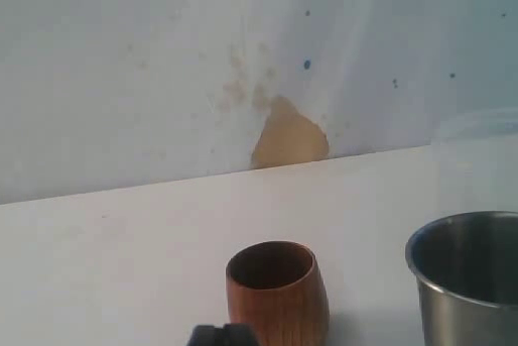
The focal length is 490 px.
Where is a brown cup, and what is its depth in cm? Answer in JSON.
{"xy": [278, 301], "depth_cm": 32.2}
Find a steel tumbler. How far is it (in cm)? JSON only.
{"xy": [482, 333], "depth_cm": 22.2}
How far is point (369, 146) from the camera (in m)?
0.69
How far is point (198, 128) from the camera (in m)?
0.71
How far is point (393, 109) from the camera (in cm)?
66.5
